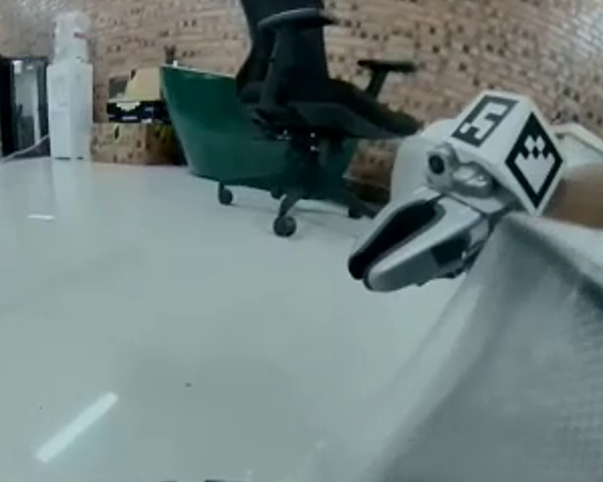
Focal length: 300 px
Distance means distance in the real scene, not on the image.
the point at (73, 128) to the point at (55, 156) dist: 33.1cm
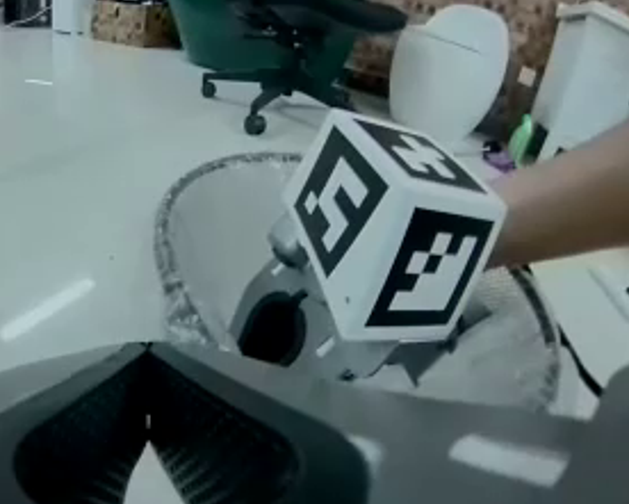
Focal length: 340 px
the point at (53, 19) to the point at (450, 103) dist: 295.8cm
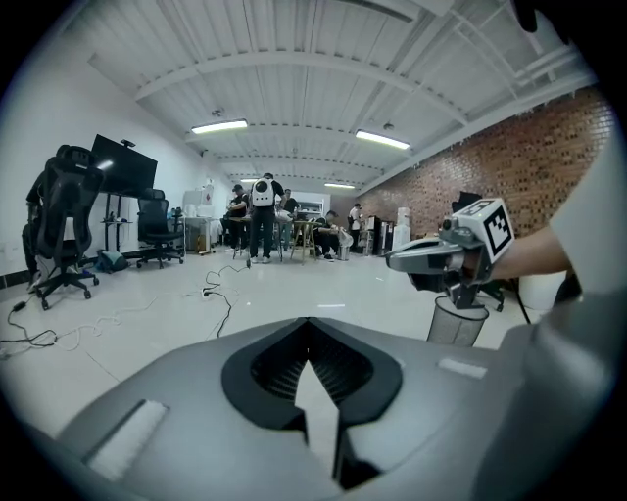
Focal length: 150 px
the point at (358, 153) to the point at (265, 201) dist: 326.0cm
